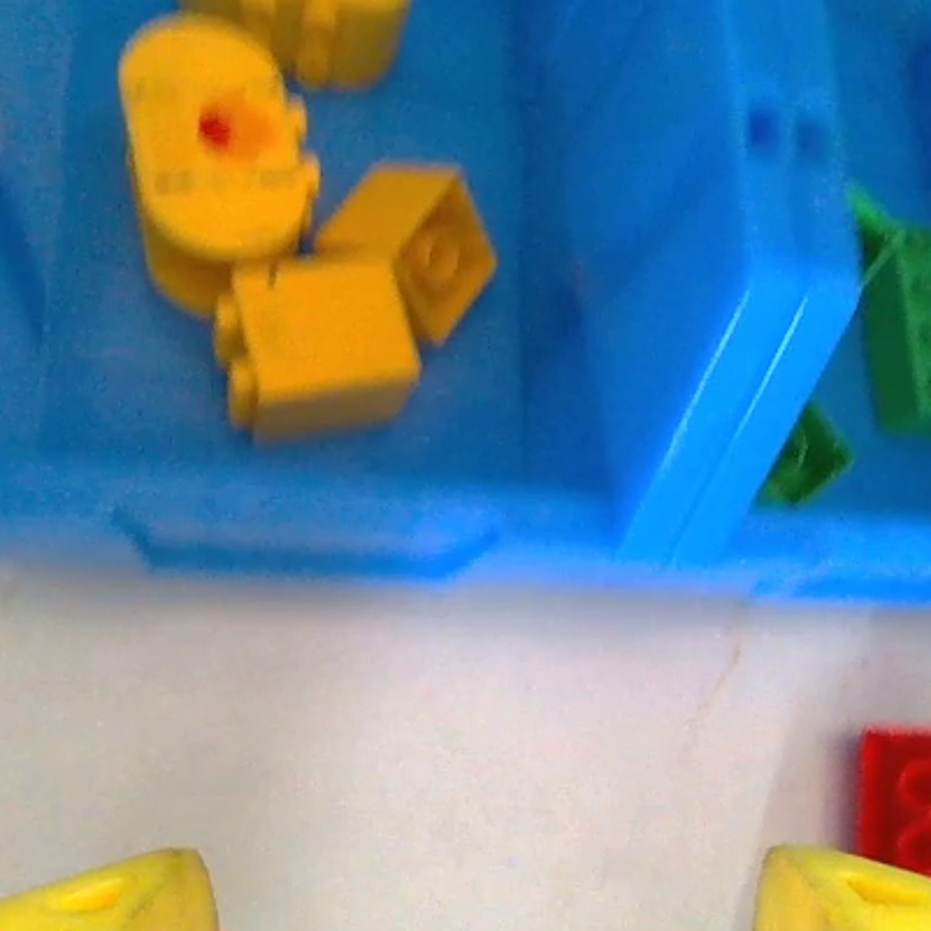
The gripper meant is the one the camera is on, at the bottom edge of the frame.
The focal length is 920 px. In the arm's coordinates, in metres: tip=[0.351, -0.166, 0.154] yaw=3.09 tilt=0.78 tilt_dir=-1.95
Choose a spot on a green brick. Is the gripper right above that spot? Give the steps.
Green brick: at (925, 302)
Where the gripper would land: (313, 851)
Error right in the image ≈ 0.177 m
Error up in the image ≈ 0.159 m
Image right, in the arm's axes = (cos(yaw), sin(yaw)) = (cos(3.09), sin(3.09)) = (-0.999, 0.052)
Image up, in the arm's axes = (-sin(yaw), cos(yaw)) = (-0.052, -0.999)
Move = error right × image right + error up × image up = 0.177 × (-0.999, 0.052) + 0.159 × (-0.052, -0.999) = (-0.185, -0.150) m
New position = tip + move = (0.351, -0.166) + (-0.185, -0.150) = (0.166, -0.316) m
Length of the move = √((-0.185)² + (-0.150)²) = 0.238 m
Lined up (within 0.02 m)? 0.238 ≥ 0.02, so no
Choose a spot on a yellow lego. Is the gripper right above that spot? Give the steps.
Yellow lego: at (409, 214)
Where the gripper would land: (313, 851)
Error right in the image ≈ 0.014 m
Error up in the image ≈ 0.156 m
Image right, in the arm's axes = (cos(yaw), sin(yaw)) = (cos(3.09), sin(3.09)) = (-0.999, 0.052)
Image up, in the arm's axes = (-sin(yaw), cos(yaw)) = (-0.052, -0.999)
Move = error right × image right + error up × image up = 0.014 × (-0.999, 0.052) + 0.156 × (-0.052, -0.999) = (-0.022, -0.155) m
New position = tip + move = (0.351, -0.166) + (-0.022, -0.155) = (0.329, -0.321) m
Length of the move = √((-0.022)² + (-0.155)²) = 0.157 m
Lined up (within 0.02 m)? 0.157 ≥ 0.02, so no
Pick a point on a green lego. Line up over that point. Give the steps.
Green lego: at (818, 458)
Where the gripper would land: (313, 851)
Error right in the image ≈ 0.134 m
Error up in the image ≈ 0.105 m
Image right, in the arm's axes = (cos(yaw), sin(yaw)) = (cos(3.09), sin(3.09)) = (-0.999, 0.052)
Image up, in the arm's axes = (-sin(yaw), cos(yaw)) = (-0.052, -0.999)
Move = error right × image right + error up × image up = 0.134 × (-0.999, 0.052) + 0.105 × (-0.052, -0.999) = (-0.139, -0.098) m
New position = tip + move = (0.351, -0.166) + (-0.139, -0.098) = (0.212, -0.264) m
Length of the move = √((-0.139)² + (-0.098)²) = 0.170 m
Lined up before the move (within 0.02 m)? 0.170 ≥ 0.02, so no
